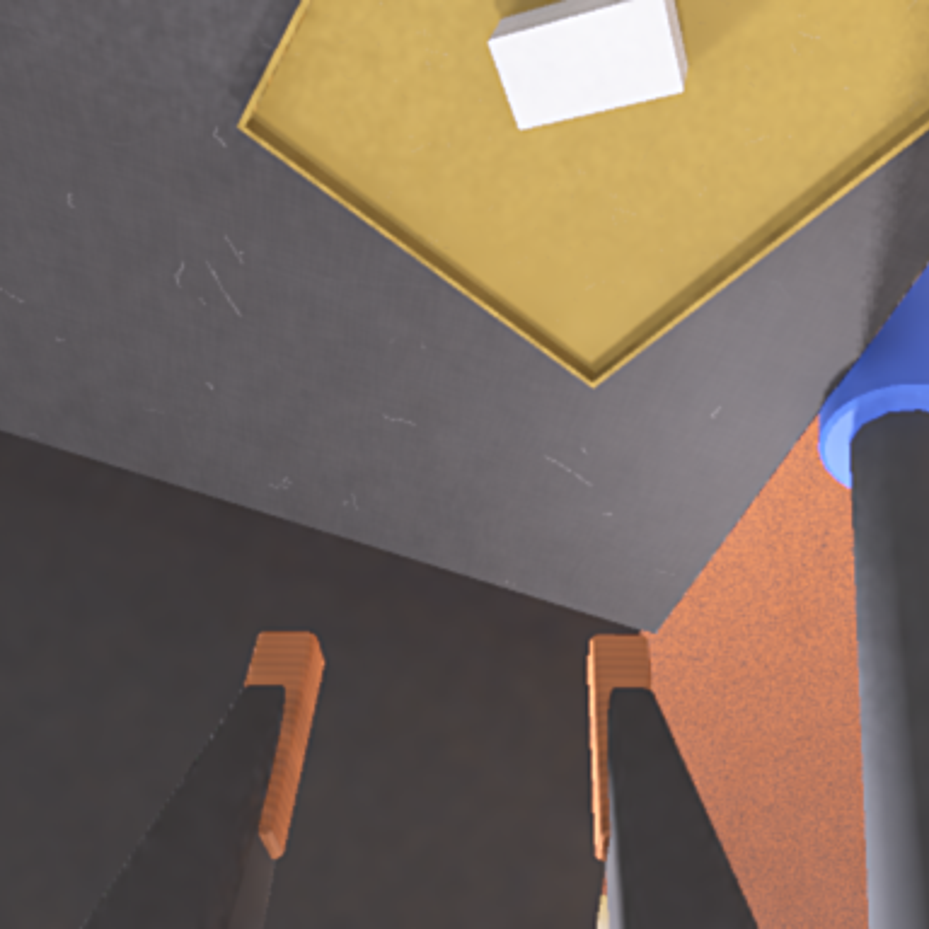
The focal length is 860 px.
### Would the hand remain short of the block seen at (589, 56) following a 600 mm forward move along its axis? Reply YES or NO.
NO

### The gripper needs to line up with the tray seen at (627, 180); what side-to-side move does that take? (Unit: millimeters) Use a full sentence.
The lateral shift required before the jaws line up with the tray seen at (627, 180) is 50 mm to the right.

### Tell me the sideways offset of the block seen at (589, 56) relative to the end effector. (Unit: millimeters) Use a full sentence.
The side-to-side move that centers the gripper on the block seen at (589, 56) is 29 mm to the right.

### What's the horizontal offset of point (110, 20) from the tool tip in this view? (Unit: millimeters) Use a full sentence.
Relative to the jaws, the side-to-side position of point (110, 20) is 190 mm to the left.

### What is the current distance between the fingertips and point (313, 8)? (Unit: millimeters) Use a full sentence.
The gap from the gripper tips to point (313, 8) is around 347 mm.

### Point (240, 189) is to the right of the end effector, true? Reply YES or NO.
NO

### Tell me whether the jaws would still fall short of point (110, 20) once pushed 600 mm along their axis. Reply YES or NO.
NO

